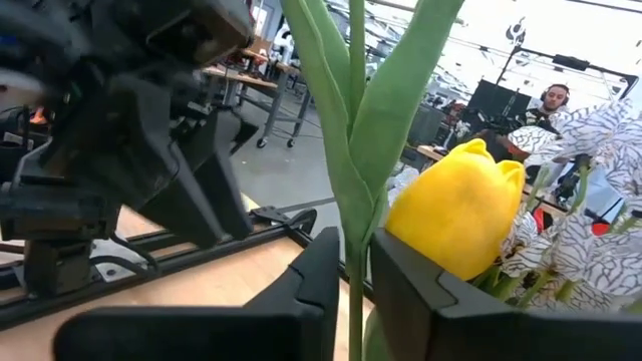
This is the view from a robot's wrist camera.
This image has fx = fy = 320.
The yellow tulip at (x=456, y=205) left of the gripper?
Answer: No
